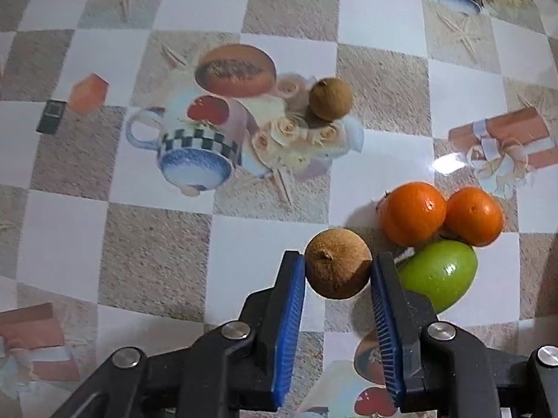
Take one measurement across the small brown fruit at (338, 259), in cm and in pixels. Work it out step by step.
Physical size ≈ 2.6 cm
Endpoints: (338, 228), (338, 299)
Size in pixels = 299 - 228 = 71 px
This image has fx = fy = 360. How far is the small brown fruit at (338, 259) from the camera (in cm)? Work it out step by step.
Distance = focal length * physical size / size in pixels = 360 * 2.6 / 71 = 13.2 cm
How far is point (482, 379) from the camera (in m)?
0.061
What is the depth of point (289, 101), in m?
0.225
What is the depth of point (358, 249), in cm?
12.5
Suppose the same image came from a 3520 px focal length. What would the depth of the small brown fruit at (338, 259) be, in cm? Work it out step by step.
Distance = focal length * physical size / size in pixels = 3520 * 2.6 / 71 = 128.9 cm
